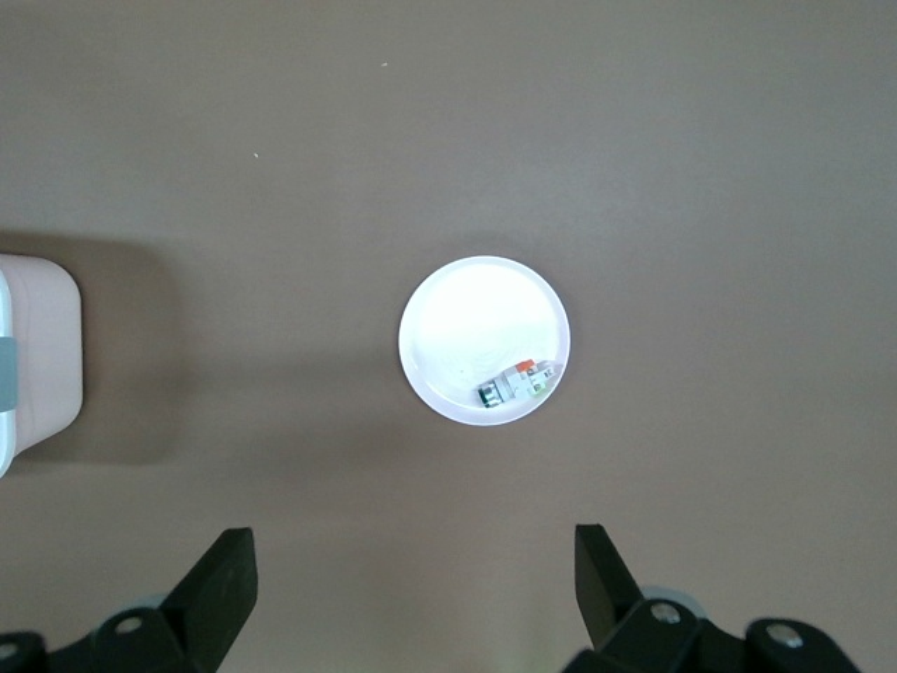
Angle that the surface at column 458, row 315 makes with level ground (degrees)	1
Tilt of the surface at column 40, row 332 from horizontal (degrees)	79
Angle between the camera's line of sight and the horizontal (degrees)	83
